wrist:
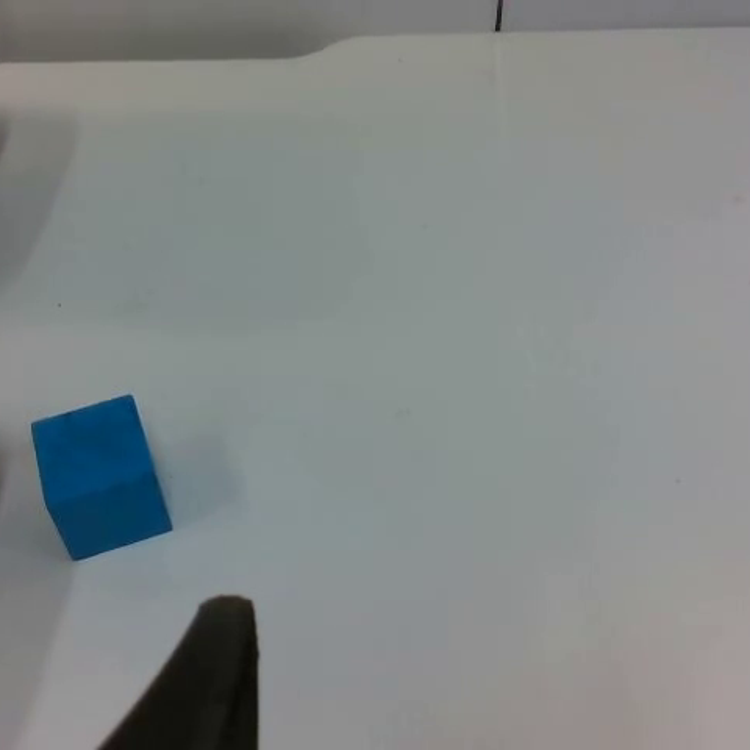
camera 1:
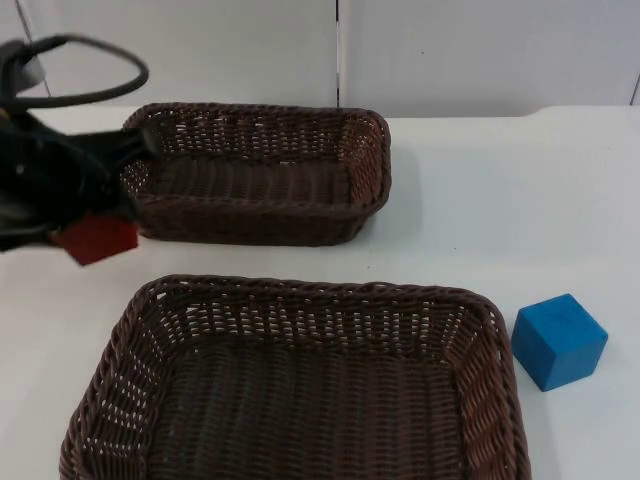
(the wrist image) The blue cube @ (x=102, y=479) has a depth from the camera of 41.7 centimetres.
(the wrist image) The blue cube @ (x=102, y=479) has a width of 4.9 centimetres.
